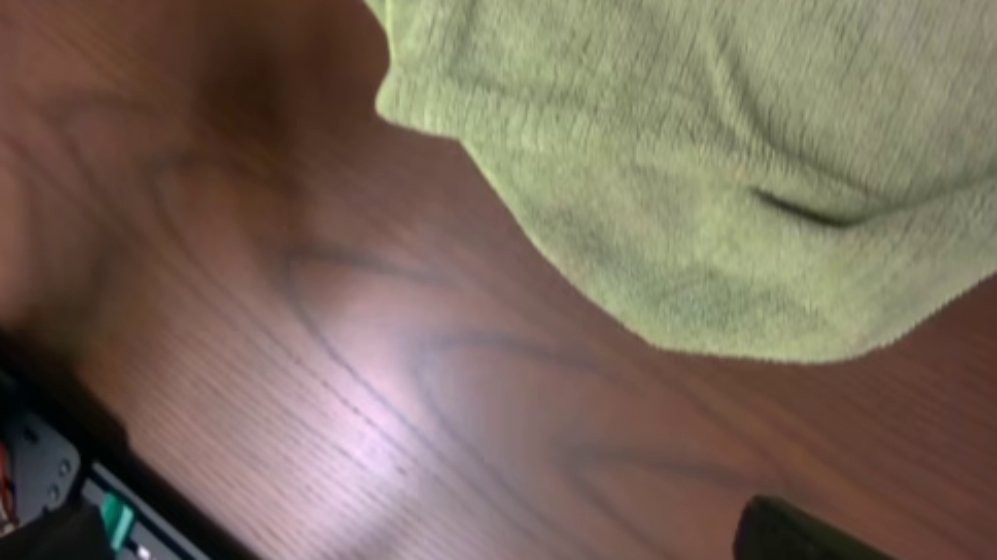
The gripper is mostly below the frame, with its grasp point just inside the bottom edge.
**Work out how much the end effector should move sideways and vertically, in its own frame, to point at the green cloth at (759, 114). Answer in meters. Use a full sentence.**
In gripper coordinates, pointing the fingers straight at the green cloth at (759, 114) calls for a shift of 0.149 m right and 0.026 m up.

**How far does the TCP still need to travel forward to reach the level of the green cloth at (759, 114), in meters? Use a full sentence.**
Moving straight along its axis, the tool tip reaches the level of the green cloth at (759, 114) after 0.226 m.

